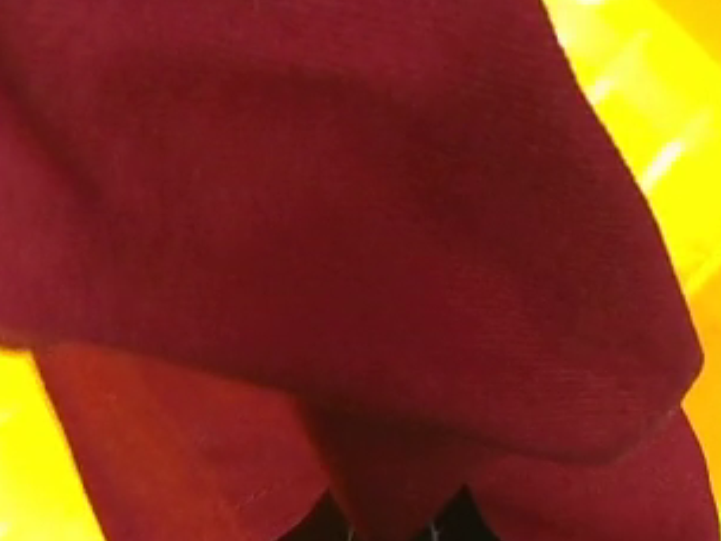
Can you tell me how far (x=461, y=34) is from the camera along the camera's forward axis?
105mm

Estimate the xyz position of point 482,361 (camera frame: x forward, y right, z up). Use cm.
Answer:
(10.6, 1.4, -1.1)

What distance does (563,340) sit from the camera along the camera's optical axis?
106 mm

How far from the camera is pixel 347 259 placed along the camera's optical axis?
11.0 cm

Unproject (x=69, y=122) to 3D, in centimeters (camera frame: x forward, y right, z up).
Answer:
(12.8, -3.8, 1.9)

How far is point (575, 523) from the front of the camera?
0.429 feet

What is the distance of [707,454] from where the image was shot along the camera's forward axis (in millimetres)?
209

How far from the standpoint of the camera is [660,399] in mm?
109

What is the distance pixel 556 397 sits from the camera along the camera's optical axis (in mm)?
106

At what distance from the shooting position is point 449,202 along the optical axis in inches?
4.22

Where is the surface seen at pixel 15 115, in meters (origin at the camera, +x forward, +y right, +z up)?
(0.133, -0.046, 0.021)

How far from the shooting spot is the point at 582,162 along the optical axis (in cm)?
10.6
